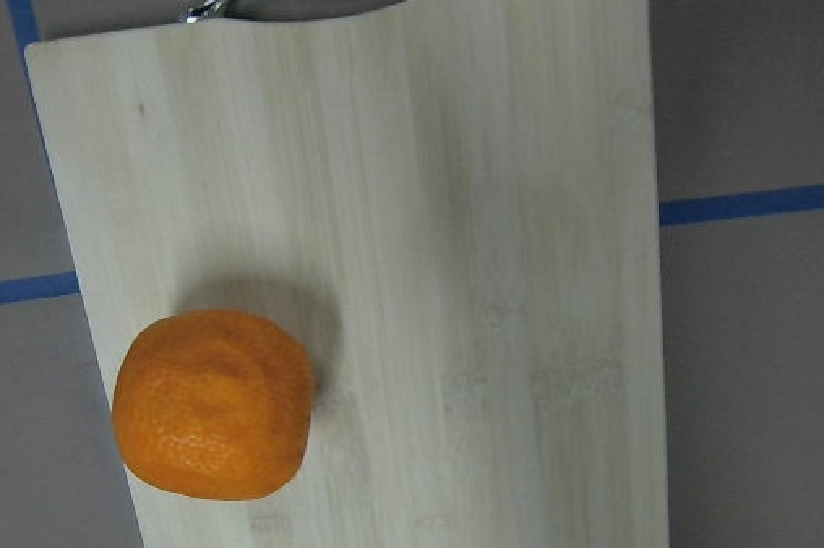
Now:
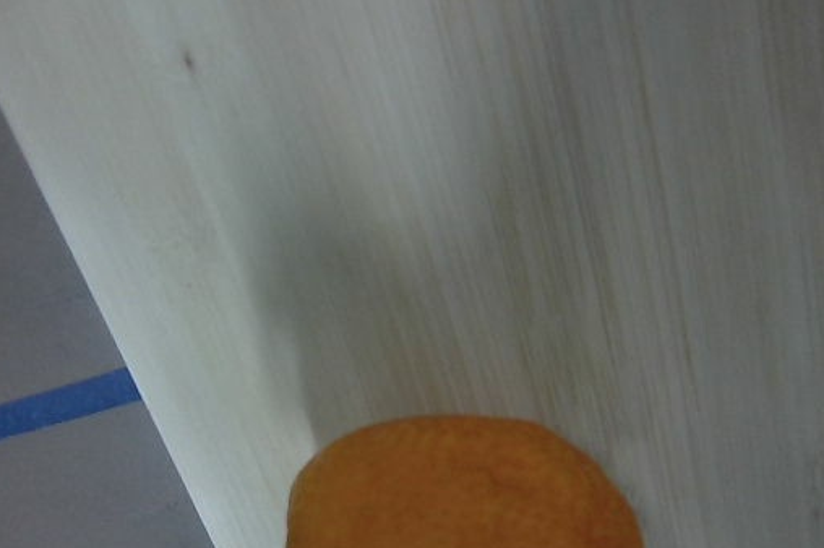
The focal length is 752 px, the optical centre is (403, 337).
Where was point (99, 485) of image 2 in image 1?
[38, 345]
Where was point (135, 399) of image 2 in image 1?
[75, 292]
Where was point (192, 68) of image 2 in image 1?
[143, 112]
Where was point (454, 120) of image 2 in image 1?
[271, 161]
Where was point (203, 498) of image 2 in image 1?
[102, 355]
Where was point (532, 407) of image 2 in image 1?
[296, 322]
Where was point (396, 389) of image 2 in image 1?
[224, 302]
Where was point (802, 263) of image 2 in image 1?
[432, 262]
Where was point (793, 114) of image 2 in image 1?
[429, 187]
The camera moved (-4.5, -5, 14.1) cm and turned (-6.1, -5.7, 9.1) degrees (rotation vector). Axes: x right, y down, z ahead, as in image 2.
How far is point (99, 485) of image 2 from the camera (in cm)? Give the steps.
Match in image 1: (38, 345)
Lens distortion: small
With the camera's turn undone = (38, 345) rotated by (6.1, 5.7, -9.1) degrees = (125, 316)
Shift in y = 316 − 485 = -169 px
Pixels from centre = 316 − 337 = -21 px
Depth = (focal length × move down − pixels from centre × move ahead) ÷ shift = (752 × (-5) − (-21) × 14.1) ÷ (-169) = (-3760 − (-296.1)) ÷ (-169) = -3463.9 ÷ (-169) = 20.5 cm
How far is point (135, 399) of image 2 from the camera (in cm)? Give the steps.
Match in image 1: (75, 292)
Lens distortion: small
With the camera's turn undone = (75, 292) rotated by (6.1, 5.7, -9.1) degrees = (149, 260)
Shift in y = 260 − 399 = -139 px
Pixels from centre = 260 − 337 = -77 px
Depth = (focal length × move down − pixels from centre × move ahead) ÷ shift = (752 × (-5) − (-77) × 14.1) ÷ (-139) = (-3760 − (-1085.7)) ÷ (-139) = -2674.3 ÷ (-139) = 19.2 cm
